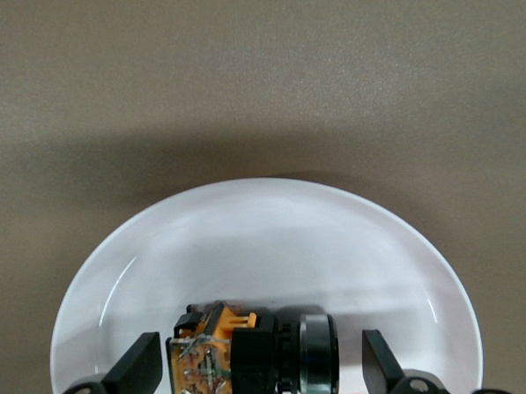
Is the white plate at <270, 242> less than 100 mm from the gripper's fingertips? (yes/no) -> yes
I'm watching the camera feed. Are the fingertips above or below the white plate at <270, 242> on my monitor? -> below
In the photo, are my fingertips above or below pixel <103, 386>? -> above
